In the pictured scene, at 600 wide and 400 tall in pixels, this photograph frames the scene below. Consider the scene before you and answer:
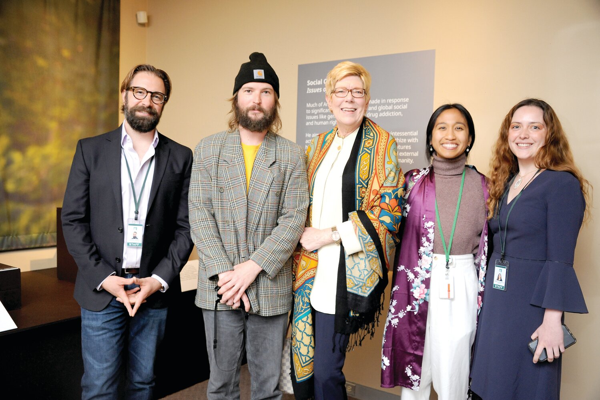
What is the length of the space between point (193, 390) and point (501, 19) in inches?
131

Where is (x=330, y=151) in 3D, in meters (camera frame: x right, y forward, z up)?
(0.15, 2.18, 0.24)

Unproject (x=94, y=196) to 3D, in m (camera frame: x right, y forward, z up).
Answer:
(-0.97, 2.04, 0.02)

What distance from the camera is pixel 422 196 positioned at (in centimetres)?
220

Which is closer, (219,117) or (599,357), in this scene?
(599,357)

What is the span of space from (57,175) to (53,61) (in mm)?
992

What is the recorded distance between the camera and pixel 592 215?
8.46 feet

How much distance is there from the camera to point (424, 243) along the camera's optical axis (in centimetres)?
213

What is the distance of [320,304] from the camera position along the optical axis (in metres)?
2.05

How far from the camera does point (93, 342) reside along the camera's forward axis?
2008mm

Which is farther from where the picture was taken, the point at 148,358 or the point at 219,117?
the point at 219,117

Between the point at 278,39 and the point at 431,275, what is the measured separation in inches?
102

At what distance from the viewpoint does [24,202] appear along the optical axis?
3.62 metres

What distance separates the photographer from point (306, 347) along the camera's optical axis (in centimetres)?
209

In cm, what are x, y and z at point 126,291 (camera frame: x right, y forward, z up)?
(-81, 202, -43)

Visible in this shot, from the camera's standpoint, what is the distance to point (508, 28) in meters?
2.76

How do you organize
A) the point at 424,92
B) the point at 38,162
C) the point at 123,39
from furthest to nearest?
the point at 123,39
the point at 38,162
the point at 424,92

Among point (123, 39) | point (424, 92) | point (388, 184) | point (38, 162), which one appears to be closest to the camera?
point (388, 184)

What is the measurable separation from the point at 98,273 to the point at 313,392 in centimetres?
117

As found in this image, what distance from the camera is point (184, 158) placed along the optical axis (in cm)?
224

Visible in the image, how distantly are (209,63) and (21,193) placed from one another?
6.72ft

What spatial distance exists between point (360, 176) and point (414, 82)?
4.54 ft

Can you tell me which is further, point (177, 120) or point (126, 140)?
point (177, 120)
